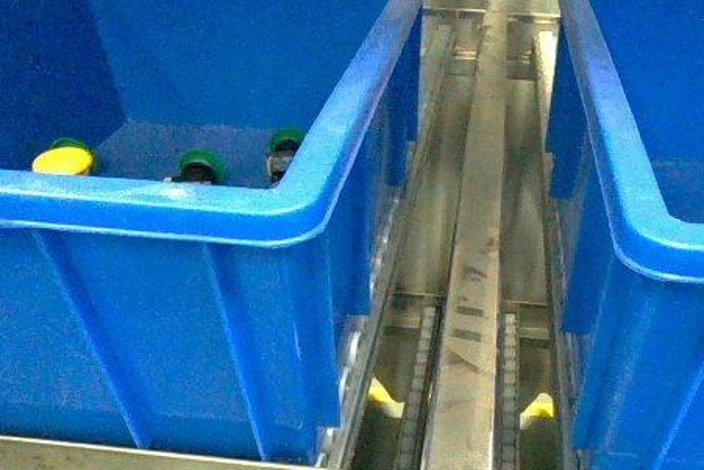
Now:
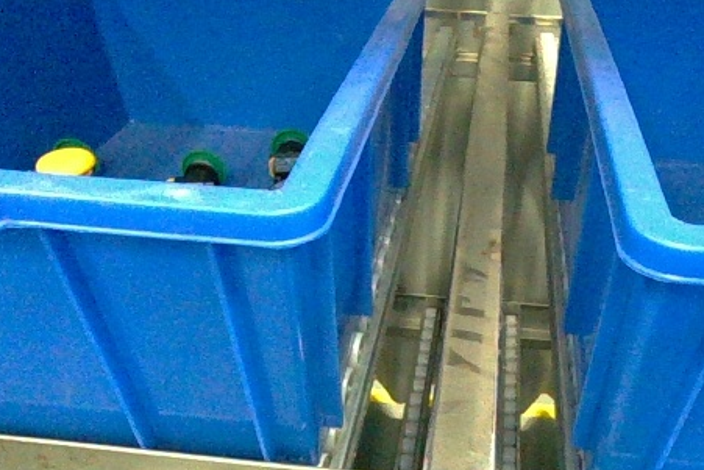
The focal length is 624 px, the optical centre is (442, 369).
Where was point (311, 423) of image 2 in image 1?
[308, 423]
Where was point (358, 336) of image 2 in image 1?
[355, 335]
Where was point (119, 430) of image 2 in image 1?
[116, 430]
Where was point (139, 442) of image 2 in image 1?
[136, 442]
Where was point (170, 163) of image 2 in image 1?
[168, 162]
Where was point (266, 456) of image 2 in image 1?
[263, 456]
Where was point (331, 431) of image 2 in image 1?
[329, 431]
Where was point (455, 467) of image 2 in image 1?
[453, 467]
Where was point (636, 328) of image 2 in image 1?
[634, 327]
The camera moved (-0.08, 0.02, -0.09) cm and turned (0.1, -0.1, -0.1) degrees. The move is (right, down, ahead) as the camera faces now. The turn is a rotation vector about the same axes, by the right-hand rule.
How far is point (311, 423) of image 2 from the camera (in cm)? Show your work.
Same point in image 1: (308, 423)
Lens distortion: small
With the camera's turn undone = (308, 423) rotated by (-0.1, 0.1, 0.1) degrees = (309, 424)
Parallax in x = 309 - 311 = -2 px, too small to triangulate
Depth ~ 30.1 cm
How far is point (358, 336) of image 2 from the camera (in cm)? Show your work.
Same point in image 1: (355, 335)
Lens distortion: small
With the camera's turn undone = (355, 335) rotated by (-0.1, 0.1, 0.1) degrees = (356, 336)
Parallax in x = 356 - 358 = -2 px, too small to triangulate
Depth ~ 37.8 cm
